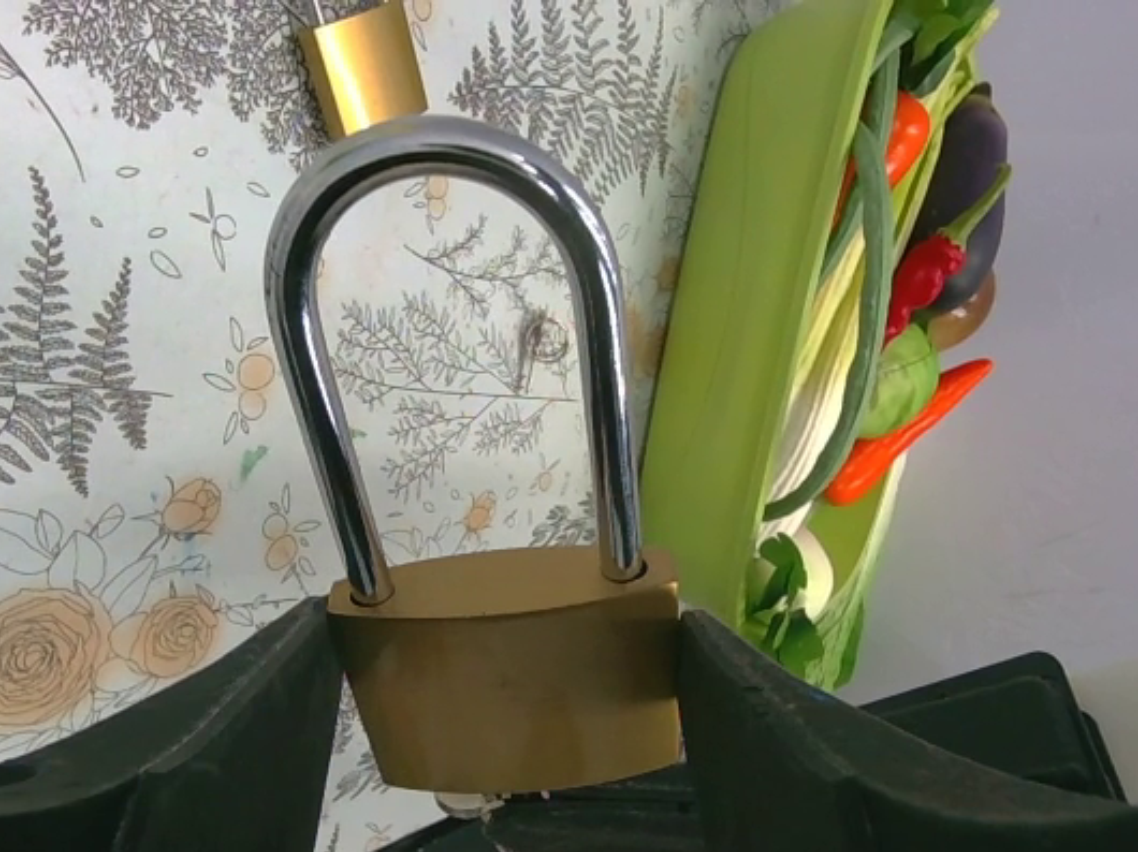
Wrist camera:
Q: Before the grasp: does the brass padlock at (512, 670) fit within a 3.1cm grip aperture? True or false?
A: False.
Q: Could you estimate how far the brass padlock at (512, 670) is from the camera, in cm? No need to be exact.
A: 14cm.
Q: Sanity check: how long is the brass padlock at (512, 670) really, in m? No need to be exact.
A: 0.11m.
